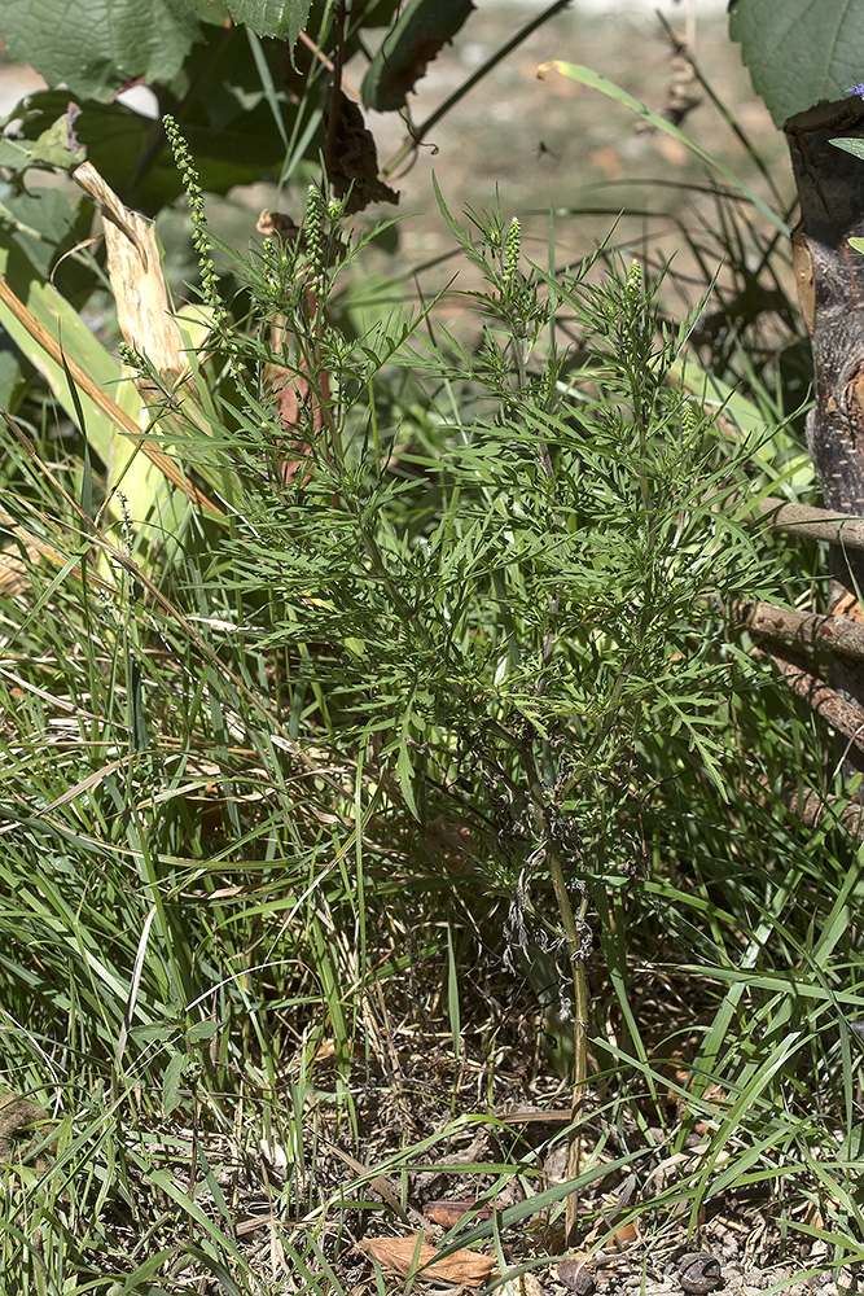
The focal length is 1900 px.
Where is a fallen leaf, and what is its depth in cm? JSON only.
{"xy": [426, 1260], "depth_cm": 87.9}
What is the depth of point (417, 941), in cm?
99.7
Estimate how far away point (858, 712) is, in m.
0.99
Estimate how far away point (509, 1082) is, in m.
0.98
